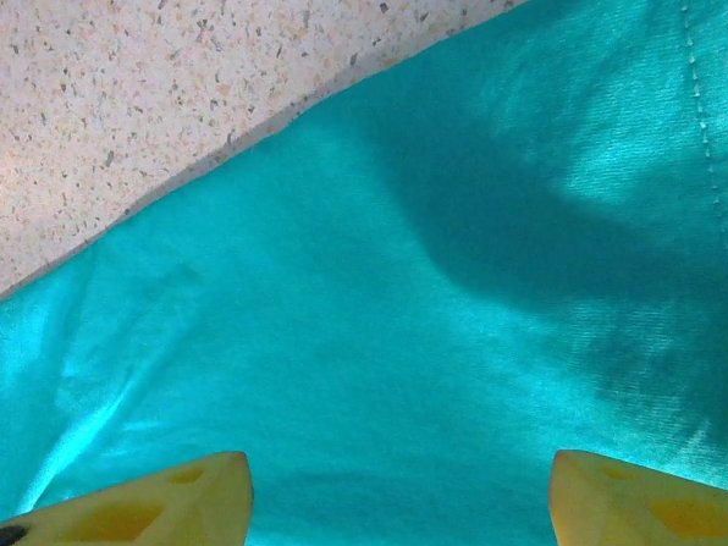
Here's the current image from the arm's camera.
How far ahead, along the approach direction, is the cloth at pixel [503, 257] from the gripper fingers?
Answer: About 43 mm.
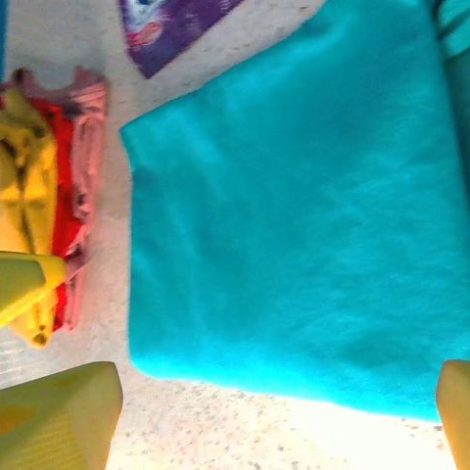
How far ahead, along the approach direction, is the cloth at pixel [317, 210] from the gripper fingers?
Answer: About 94 mm.
